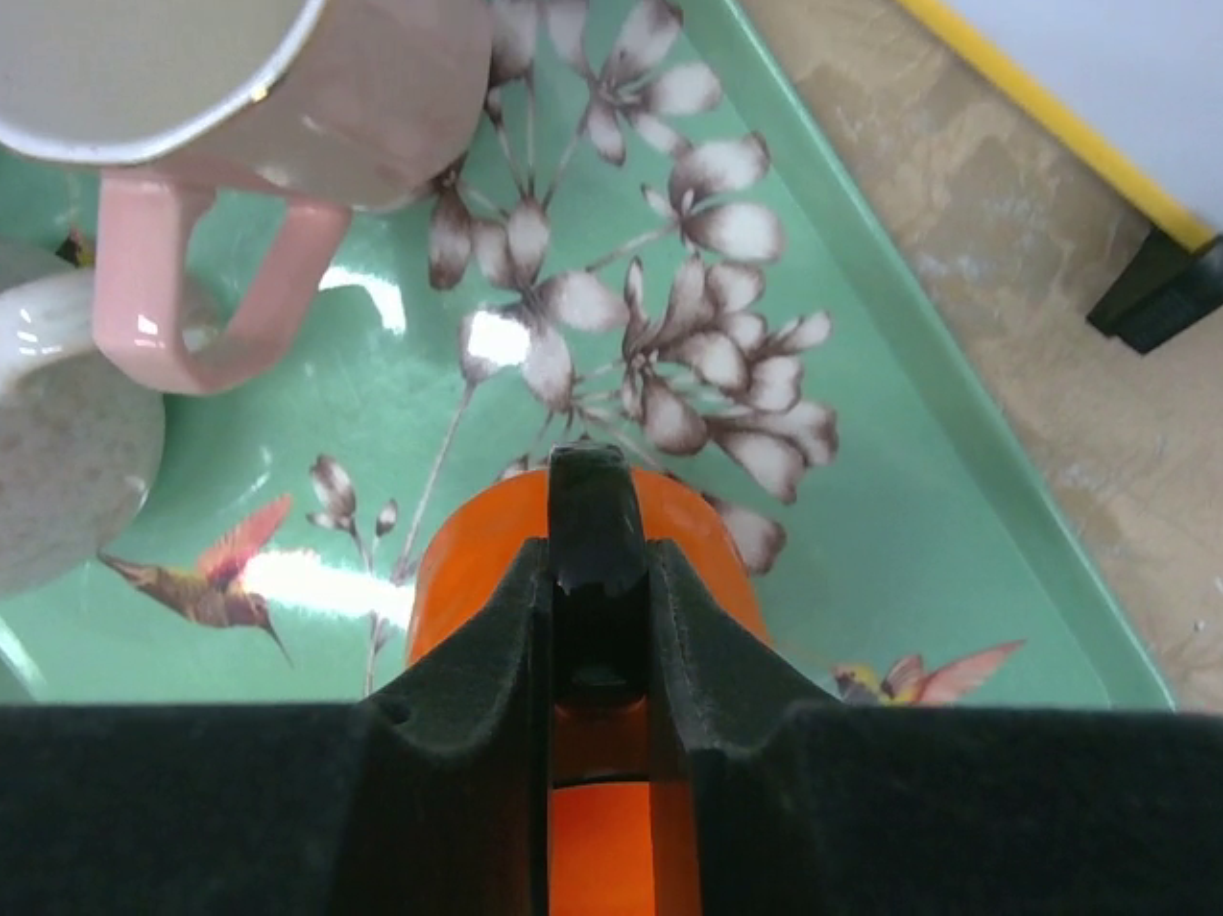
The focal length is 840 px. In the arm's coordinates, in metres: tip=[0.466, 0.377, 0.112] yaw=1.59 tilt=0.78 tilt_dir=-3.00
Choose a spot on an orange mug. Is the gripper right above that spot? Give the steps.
Orange mug: at (599, 811)
Going straight down, the gripper lands at: (643, 482)
Gap right in the picture ≈ 0.003 m
Gap up in the picture ≈ -0.029 m
Picture right, in the arm's axes = (cos(yaw), sin(yaw)) = (cos(1.59), sin(1.59)) = (-0.019, 1.000)
Picture up, in the arm's axes = (-sin(yaw), cos(yaw)) = (-1.000, -0.019)
Move = gap right * picture right + gap up * picture up = 0.003 * (-0.019, 1.000) + (-0.029) * (-1.000, -0.019) = (0.029, 0.004) m
New position = tip + move = (0.466, 0.377) + (0.029, 0.004) = (0.495, 0.381) m
Distance to move = sqrt(0.029^2 + 0.004^2) = 0.029 m
Lined up (within 0.02 m)? 0.029 >= 0.02, so no
